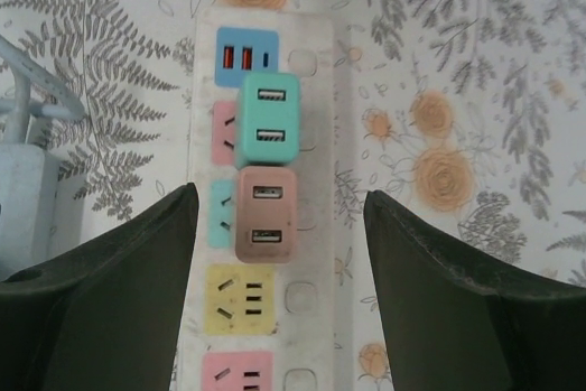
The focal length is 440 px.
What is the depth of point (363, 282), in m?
0.261
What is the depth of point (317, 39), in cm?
25.0
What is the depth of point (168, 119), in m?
0.258
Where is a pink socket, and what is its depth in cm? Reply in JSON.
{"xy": [236, 379], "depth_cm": 21.2}
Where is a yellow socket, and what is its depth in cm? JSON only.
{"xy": [239, 298], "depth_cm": 21.9}
